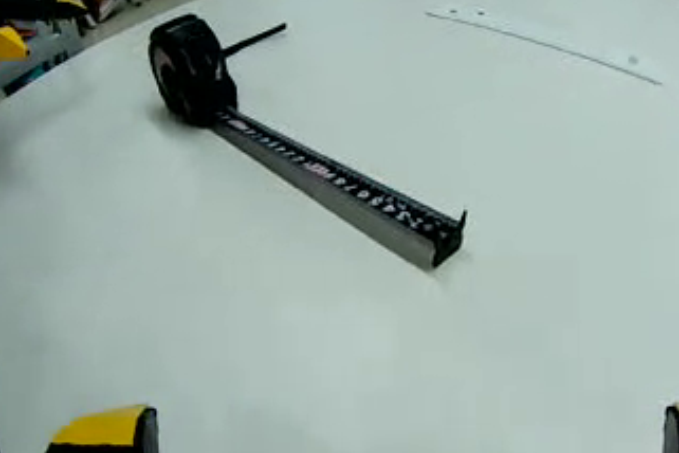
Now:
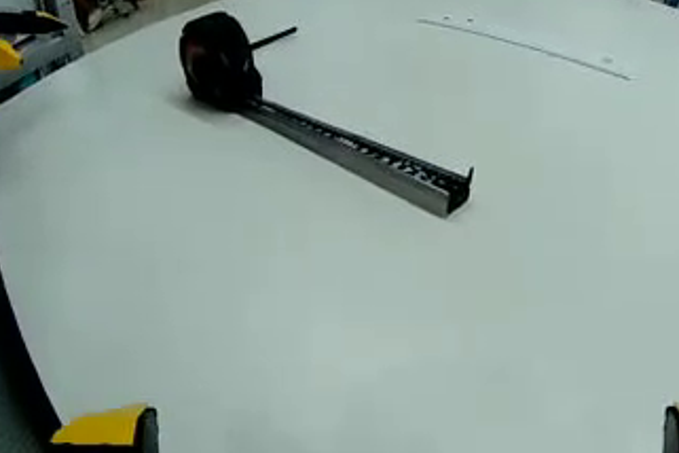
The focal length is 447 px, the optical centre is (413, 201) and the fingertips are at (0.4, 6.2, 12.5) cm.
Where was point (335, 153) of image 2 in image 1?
[309, 183]
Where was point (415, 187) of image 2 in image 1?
[398, 231]
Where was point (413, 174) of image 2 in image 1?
[396, 214]
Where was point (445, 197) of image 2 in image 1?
[432, 247]
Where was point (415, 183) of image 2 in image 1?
[398, 225]
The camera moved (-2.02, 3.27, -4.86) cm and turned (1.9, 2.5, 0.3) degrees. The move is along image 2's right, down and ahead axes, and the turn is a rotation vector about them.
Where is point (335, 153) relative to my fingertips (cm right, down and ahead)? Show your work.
Match in image 1: (309, 183)
Lens distortion: small
Without the rotation = (309, 183) rotated by (-1.9, -2.5, -0.3) degrees = (288, 198)
Disparity in x = 288 − 335 = -47 px
Pixels from centre = 288 − 413 = -125 px
Depth = (focal length × move right − pixels from centre × move ahead) ÷ disparity = (447 × (-2.02) − (-125) × (-4.86)) ÷ (-47) = (-902.94 − 607.5) ÷ (-47) = -1510.44 ÷ (-47) = 32.1 cm
Right of the camera = (x − centre x) × depth ÷ focal length = (335 − 413) × 32.1 ÷ 447 = -5.6 cm
Down from the camera = (y − centre y) × depth ÷ focal length = (153 − 201) × 32.1 ÷ 447 = -3.4 cm
Offset = (right, down, depth) − fingertips = (-5.6, -3.4, 32.1) − (0.4, 6.2, 12.5) = (-6.0, -9.6, 19.6) cm
Between the fingers? no
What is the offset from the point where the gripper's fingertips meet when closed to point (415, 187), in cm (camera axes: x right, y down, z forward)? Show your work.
Match in image 1: (398, 231)
Lens distortion: small
Without the rotation = (398, 231) rotated by (-1.9, -2.5, -0.3) degrees = (379, 246)
Disparity in y = 246 − 187 = 59 px
Pixels from centre = 246 − 201 = 45 px
Depth = (focal length × move down − pixels from centre × move ahead) ÷ disparity = (447 × 3.27 − 45 × (-4.86)) ÷ 59 = (1461.69 − (-218.7)) ÷ 59 = 1680.39 ÷ 59 = 28.5 cm
Right of the camera = (x − centre x) × depth ÷ focal length = (415 − 413) × 28.5 ÷ 447 = 0.1 cm
Down from the camera = (y − centre y) × depth ÷ focal length = (187 − 201) × 28.5 ÷ 447 = -0.9 cm
Offset = (right, down, depth) − fingertips = (0.1, -0.9, 28.5) − (0.4, 6.2, 12.5) = (-0.3, -7.1, 16.0) cm
Between the fingers? no
